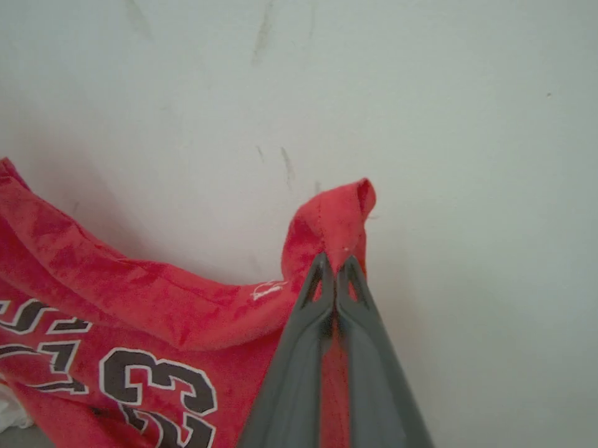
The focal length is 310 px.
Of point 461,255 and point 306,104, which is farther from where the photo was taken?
point 306,104

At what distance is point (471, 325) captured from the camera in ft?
0.519

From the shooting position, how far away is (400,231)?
0.147 m

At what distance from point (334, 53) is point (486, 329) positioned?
173 millimetres

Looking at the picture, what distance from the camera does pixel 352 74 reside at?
16.6 cm

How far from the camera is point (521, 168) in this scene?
15.1 centimetres

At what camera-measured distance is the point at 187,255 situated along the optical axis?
21.5 cm

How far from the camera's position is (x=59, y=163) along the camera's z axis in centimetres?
21.4

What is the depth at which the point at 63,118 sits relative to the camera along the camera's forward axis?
0.625 feet

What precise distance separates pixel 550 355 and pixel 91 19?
295 millimetres

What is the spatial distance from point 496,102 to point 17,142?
0.299 meters

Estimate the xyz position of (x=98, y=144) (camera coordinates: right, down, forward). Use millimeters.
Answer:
(-116, -47, 190)

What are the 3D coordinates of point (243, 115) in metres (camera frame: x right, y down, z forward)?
(-0.028, -0.055, 0.158)

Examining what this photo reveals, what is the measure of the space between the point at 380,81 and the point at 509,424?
0.241m

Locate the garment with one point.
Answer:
(126,311)

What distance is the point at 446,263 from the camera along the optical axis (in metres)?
0.145

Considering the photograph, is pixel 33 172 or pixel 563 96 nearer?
pixel 563 96
